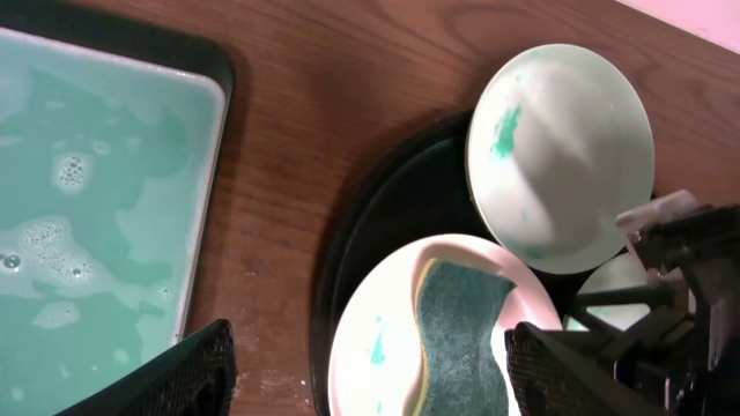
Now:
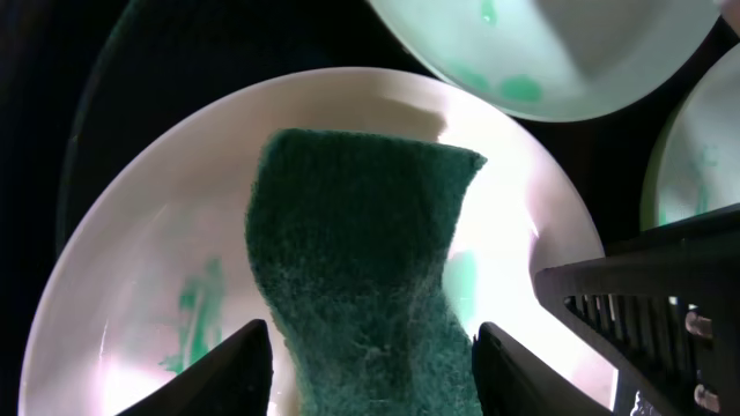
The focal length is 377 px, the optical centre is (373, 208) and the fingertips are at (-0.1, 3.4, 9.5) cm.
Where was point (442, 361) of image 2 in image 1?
[489, 372]
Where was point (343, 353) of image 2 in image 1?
[453, 355]
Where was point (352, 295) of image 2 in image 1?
[460, 332]
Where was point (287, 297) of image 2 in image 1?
[432, 329]
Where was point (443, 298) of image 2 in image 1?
[490, 345]
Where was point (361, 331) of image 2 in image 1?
[463, 347]
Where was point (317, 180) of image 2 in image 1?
[454, 284]
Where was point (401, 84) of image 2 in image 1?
[485, 247]
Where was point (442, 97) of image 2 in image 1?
[501, 255]
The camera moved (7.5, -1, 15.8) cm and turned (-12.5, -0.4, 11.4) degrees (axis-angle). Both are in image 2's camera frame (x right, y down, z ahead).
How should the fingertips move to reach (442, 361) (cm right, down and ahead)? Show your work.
In image 1: (489, 372)
Lens distortion: small
Corrected for the turn = (489, 372) rotated by (12.5, 0.4, -11.4) degrees = (505, 258)
Shift in y = 258 - 361 = -103 px
Pixels from centre = 258 - 208 = 50 px
Depth = (focal length * move down - pixels from centre * move ahead) / shift = (377 * (-1) - 50 * 15.8) / (-103) = (-377 - 790) / (-103) = -1167 / (-103) = 11.3 cm
Right of the camera = (x - centre x) * depth / focal length = (442 - 373) * 11.3 / 377 = 2.1 cm
Down from the camera = (y - centre y) * depth / focal length = (361 - 208) * 11.3 / 377 = 4.6 cm
From the fingertips = (right, down, depth) - fingertips = (2.1, 4.6, 11.3) - (-0.1, 3.4, 9.5) = (2.2, 1.2, 1.8) cm
Between the fingers? no
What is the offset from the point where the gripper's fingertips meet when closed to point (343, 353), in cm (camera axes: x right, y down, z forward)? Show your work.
In image 1: (453, 355)
Lens distortion: small
Corrected for the turn = (453, 355) rotated by (12.5, 0.4, -11.4) degrees = (470, 249)
Shift in x = 470 - 343 = 127 px
Pixels from centre = 470 - 373 = 97 px
Depth = (focal length * move right - pixels from centre * move ahead) / shift = (377 * 7.5 - 97 * 15.8) / 127 = (2827.5 - 1532.6) / 127 = 1294.9 / 127 = 10.2 cm
Right of the camera = (x - centre x) * depth / focal length = (343 - 373) * 10.2 / 377 = -0.8 cm
Down from the camera = (y - centre y) * depth / focal length = (353 - 208) * 10.2 / 377 = 3.9 cm
From the fingertips = (right, down, depth) - fingertips = (-0.8, 3.9, 10.2) - (-0.1, 3.4, 9.5) = (-0.7, 0.5, 0.7) cm
Between the fingers? yes
